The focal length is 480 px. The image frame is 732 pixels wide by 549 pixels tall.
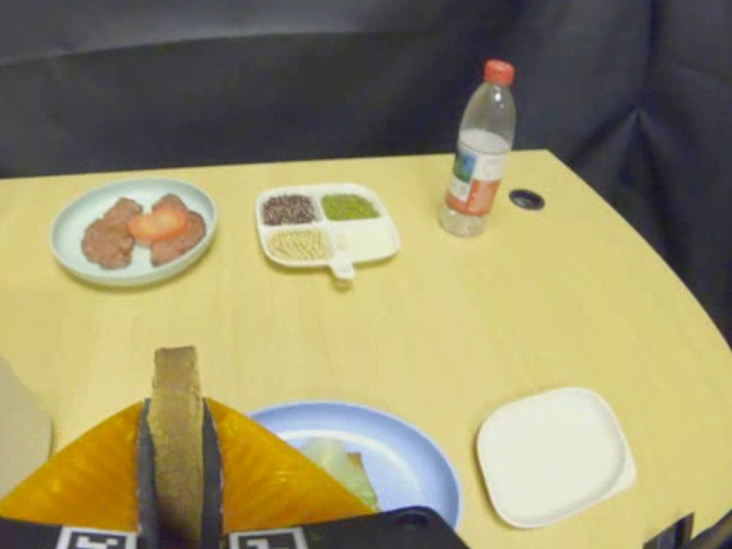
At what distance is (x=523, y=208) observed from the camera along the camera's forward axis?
665 mm

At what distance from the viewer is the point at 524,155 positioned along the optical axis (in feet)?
2.632

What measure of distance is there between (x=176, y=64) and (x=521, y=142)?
0.710 metres

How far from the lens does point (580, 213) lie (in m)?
0.670

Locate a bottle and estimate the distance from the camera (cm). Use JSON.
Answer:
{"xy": [480, 152], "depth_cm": 51.1}

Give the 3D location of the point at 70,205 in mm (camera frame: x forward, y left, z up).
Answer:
(498, 361, 91)

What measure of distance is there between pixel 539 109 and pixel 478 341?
67.5 cm

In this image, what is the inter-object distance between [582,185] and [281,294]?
1.841ft

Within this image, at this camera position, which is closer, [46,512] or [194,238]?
[46,512]

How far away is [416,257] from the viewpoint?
0.554m

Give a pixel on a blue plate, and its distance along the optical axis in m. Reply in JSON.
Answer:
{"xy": [402, 458], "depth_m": 0.336}

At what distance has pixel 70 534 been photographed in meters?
0.061

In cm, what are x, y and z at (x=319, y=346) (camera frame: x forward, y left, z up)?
(43.1, 3.9, -7.5)

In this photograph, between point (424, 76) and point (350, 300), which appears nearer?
point (350, 300)

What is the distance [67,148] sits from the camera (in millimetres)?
664

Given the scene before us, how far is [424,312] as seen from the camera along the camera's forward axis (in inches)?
19.17

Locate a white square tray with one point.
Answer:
(554, 456)

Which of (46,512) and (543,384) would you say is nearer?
(46,512)

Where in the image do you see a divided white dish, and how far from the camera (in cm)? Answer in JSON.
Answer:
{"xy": [328, 228], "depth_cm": 54.8}

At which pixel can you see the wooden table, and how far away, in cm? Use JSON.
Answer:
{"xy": [490, 319], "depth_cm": 48.9}

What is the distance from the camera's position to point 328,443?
1.111ft

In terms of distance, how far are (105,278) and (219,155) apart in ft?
1.391
